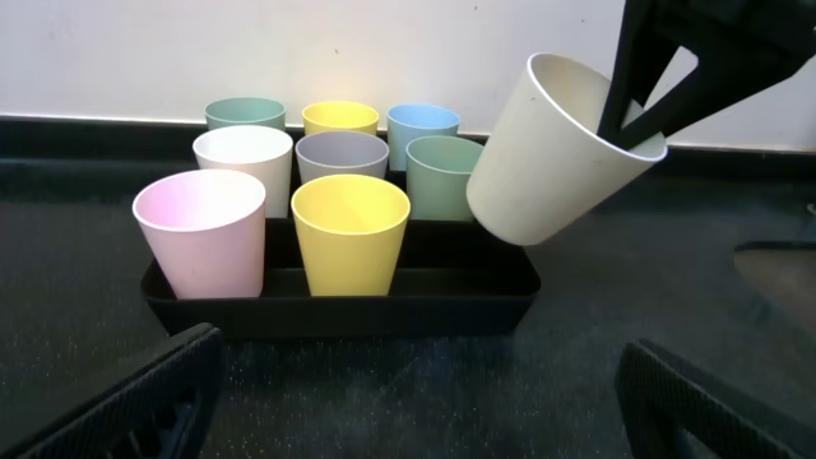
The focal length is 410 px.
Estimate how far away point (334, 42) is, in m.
0.414
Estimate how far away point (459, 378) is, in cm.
26.5
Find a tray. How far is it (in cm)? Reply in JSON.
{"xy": [466, 284], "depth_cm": 33.7}
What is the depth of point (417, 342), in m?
0.287
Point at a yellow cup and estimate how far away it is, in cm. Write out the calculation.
Pixel: (349, 208)
Endpoints: (351, 175), (351, 295)
Size in pixels = 295 - 175 = 120 px
True size ~ 8.4 cm
Depth = focal length * true size / size in pixels = 410 * 8.4 / 120 = 28.7 cm
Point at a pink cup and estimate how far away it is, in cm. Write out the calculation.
Pixel: (199, 208)
Endpoints: (198, 171), (201, 297)
Size in pixels = sqrt((201 - 198)**2 + (297 - 171)**2) = 126 px
True size ~ 8.6 cm
Depth = focal length * true size / size in pixels = 410 * 8.6 / 126 = 28.0 cm
